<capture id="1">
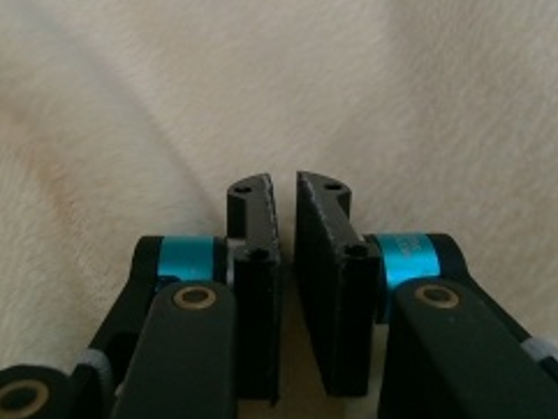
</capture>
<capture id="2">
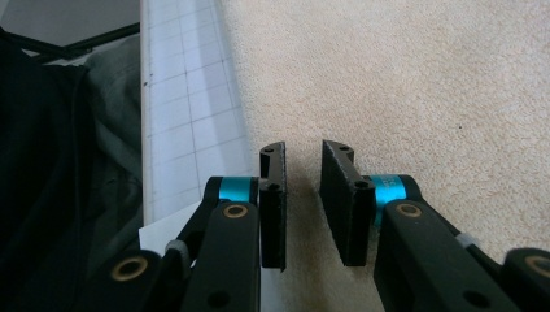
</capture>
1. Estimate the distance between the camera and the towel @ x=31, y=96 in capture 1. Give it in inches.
5.3 inches
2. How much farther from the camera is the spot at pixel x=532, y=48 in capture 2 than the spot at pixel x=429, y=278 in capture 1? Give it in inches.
2.5 inches
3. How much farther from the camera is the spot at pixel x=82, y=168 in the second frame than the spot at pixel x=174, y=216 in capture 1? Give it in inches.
4.3 inches
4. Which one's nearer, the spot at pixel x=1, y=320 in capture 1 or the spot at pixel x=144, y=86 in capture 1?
the spot at pixel x=1, y=320 in capture 1
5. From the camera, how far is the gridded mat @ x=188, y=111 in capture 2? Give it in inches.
6.2 inches
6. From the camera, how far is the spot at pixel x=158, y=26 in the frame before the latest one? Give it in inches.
5.6 inches
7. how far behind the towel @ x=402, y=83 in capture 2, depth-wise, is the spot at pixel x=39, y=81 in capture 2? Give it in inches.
4.3 inches
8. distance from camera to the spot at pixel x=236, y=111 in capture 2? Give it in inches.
5.9 inches
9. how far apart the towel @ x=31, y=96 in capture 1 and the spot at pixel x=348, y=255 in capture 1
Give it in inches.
4.2 inches
